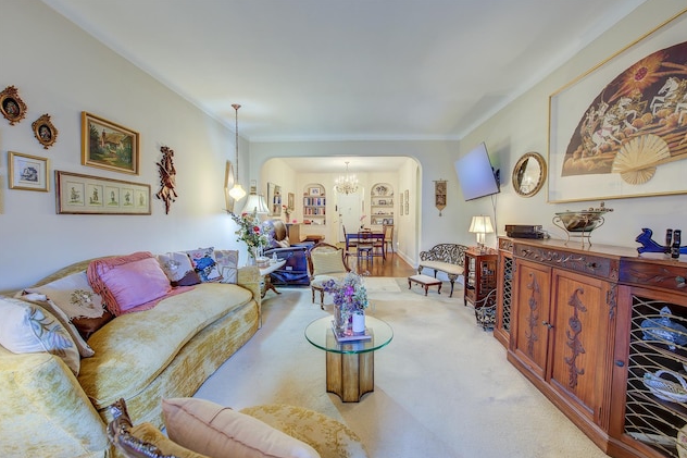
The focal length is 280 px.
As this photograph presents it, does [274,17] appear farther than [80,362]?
Yes

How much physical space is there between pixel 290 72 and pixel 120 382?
2820 millimetres

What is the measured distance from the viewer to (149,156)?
2.88 meters

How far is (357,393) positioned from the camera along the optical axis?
6.23 feet

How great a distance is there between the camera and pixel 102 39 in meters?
2.29

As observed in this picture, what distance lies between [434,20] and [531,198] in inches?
80.3

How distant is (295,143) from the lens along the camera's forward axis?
519 centimetres

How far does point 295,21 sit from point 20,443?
2.79m

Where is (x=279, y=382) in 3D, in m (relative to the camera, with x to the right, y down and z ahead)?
(-0.48, 1.15, 2.11)

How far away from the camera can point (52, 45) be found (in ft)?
6.40

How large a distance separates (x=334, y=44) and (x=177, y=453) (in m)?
2.72

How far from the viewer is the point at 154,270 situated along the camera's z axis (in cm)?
237

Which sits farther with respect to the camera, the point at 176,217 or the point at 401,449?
the point at 176,217

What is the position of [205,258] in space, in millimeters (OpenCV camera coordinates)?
(-1472, 315, 3009)

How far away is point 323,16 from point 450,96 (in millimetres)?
1973

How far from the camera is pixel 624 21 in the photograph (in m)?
1.98

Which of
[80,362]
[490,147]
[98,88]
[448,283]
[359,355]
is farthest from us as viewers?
[448,283]

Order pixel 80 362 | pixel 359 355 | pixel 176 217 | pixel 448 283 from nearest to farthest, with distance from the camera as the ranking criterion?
pixel 80 362, pixel 359 355, pixel 176 217, pixel 448 283

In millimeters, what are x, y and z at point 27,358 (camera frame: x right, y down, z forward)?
(-1279, 524, 1137)

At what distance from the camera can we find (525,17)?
2.06 metres

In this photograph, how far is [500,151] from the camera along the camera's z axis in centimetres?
369

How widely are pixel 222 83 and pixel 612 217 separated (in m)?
3.78

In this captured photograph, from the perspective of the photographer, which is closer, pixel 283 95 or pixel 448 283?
pixel 283 95
